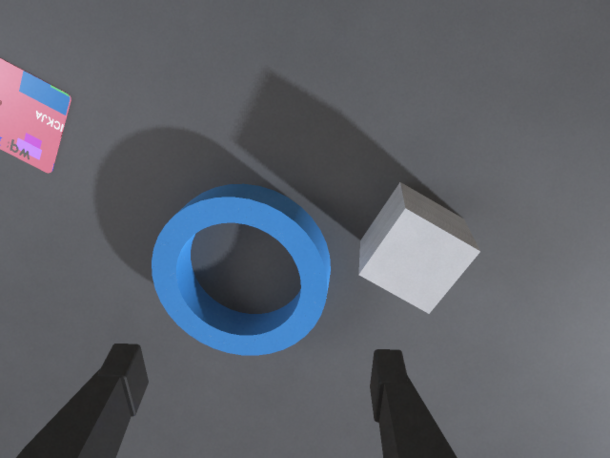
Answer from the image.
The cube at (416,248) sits 22.6 centimeters from the camera.
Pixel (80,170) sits 28.2 centimeters from the camera.
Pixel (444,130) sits 24.4 centimeters from the camera.
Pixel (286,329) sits 27.8 centimeters from the camera.
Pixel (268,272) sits 29.2 centimeters from the camera.
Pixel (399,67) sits 23.4 centimeters from the camera.
